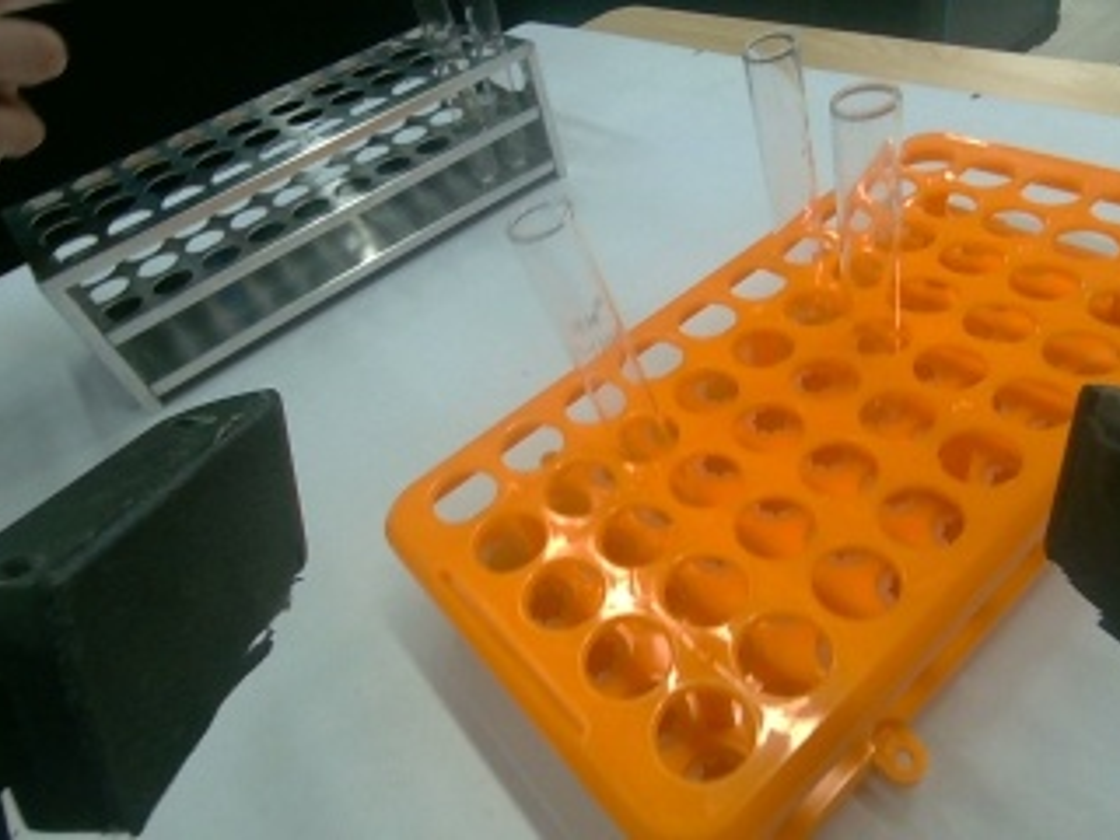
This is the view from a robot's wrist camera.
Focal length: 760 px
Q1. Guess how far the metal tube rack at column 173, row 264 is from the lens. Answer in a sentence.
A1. Along the camera's viewing axis, the metal tube rack at column 173, row 264 is 0.343 metres out.

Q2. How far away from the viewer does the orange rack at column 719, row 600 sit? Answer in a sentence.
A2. The orange rack at column 719, row 600 sits 0.166 metres from the camera.

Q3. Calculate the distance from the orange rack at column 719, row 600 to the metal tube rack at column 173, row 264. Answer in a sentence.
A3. distance from the orange rack at column 719, row 600 to the metal tube rack at column 173, row 264 is roughly 0.306 metres

